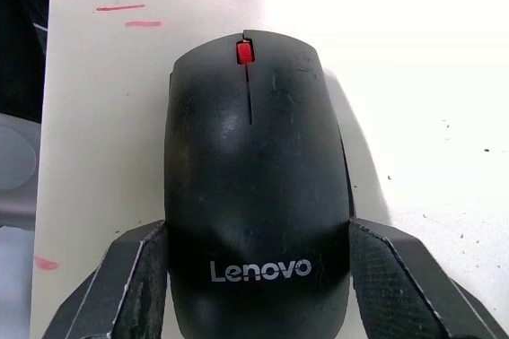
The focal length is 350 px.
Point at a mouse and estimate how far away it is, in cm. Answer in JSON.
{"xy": [258, 206], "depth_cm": 8.9}
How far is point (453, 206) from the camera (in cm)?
12.8
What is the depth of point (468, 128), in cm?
13.5
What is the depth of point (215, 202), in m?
0.092
